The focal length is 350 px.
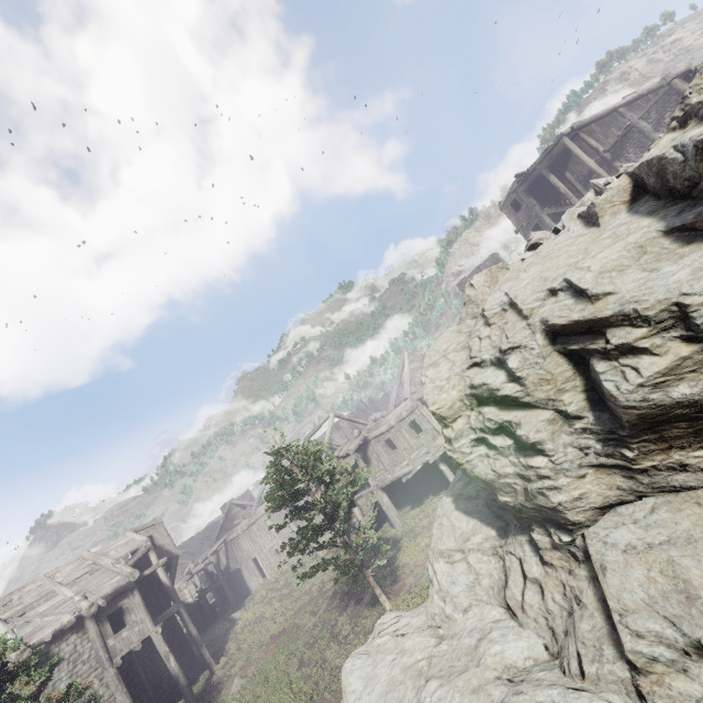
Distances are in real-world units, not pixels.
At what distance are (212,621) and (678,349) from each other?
43.9 m

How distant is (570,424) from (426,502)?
1855 centimetres

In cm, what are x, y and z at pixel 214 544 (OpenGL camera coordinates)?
(-1444, -2036, -3712)

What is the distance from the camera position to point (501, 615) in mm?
6664

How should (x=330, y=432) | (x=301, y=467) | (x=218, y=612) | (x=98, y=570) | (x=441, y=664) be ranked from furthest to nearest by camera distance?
(x=218, y=612) > (x=330, y=432) > (x=98, y=570) > (x=301, y=467) > (x=441, y=664)

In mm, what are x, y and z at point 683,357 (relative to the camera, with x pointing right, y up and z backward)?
(3645, -66, -3855)

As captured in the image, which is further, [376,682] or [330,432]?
[330,432]

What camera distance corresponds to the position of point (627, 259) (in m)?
4.52

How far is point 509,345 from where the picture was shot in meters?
5.73

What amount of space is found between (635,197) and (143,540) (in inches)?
1142

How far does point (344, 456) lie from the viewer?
2439cm

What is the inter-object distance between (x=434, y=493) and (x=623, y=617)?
1886cm

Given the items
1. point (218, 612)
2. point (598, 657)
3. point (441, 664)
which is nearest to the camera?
point (598, 657)

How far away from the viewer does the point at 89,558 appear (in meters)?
21.5

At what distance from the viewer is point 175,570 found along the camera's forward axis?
82.0 feet

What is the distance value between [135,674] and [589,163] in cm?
4356

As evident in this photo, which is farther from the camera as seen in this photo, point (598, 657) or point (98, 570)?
point (98, 570)

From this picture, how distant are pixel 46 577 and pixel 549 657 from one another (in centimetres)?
2698

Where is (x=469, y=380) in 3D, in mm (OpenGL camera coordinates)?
(2278, -562, -6781)

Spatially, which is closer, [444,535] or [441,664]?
[441,664]

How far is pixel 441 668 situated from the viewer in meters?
6.46

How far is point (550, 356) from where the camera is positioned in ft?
17.4

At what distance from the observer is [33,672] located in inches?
408
